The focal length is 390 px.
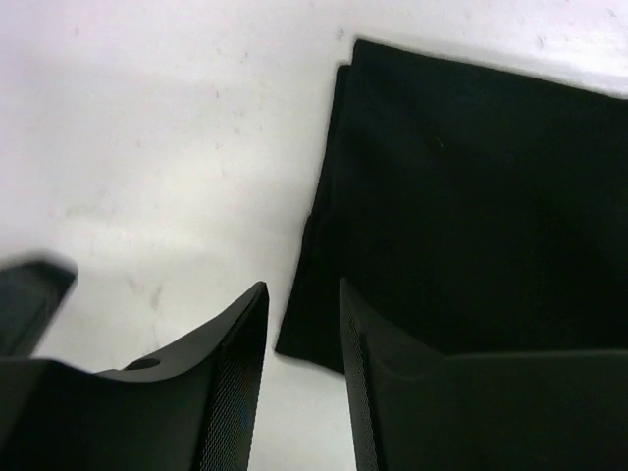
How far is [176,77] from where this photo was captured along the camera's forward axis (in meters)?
0.237

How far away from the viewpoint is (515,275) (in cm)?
18.7

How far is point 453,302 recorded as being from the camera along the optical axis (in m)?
0.199

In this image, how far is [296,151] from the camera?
0.716 ft

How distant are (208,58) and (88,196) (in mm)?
135

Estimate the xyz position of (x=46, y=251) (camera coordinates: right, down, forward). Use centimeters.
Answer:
(-21.1, 1.0, 30.0)

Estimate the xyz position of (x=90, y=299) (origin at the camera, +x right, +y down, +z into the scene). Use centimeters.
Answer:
(-17.1, 4.6, 29.1)

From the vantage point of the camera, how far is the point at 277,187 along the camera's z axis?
0.741 ft

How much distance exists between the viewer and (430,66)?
0.187 metres

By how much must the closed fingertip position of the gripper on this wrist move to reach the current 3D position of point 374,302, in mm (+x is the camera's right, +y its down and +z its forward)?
(37, 16, 63)

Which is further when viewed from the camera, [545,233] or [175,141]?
[175,141]

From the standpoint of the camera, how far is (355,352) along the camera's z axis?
98 millimetres

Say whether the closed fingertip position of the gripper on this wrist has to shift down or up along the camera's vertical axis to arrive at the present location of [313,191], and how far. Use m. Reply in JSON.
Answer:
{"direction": "up", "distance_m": 0.046}

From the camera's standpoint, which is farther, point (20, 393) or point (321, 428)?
point (321, 428)

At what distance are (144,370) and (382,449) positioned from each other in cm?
4.4

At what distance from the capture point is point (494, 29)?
0.579 feet

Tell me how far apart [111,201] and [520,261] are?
0.260 meters

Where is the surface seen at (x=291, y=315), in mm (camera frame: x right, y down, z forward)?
(-14, 46, 234)

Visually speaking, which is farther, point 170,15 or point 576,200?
point 170,15

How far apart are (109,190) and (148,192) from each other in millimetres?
35

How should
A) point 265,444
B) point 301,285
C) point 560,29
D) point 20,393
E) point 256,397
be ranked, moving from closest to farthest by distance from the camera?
point 20,393
point 256,397
point 560,29
point 301,285
point 265,444

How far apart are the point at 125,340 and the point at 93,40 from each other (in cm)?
21.0

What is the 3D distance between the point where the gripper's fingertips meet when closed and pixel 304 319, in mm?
87

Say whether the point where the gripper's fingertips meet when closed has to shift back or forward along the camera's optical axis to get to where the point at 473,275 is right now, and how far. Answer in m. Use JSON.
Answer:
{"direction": "forward", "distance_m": 0.044}

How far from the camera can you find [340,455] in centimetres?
24.0

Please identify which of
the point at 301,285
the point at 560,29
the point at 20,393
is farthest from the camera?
the point at 301,285

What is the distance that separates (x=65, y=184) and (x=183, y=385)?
11.14 inches
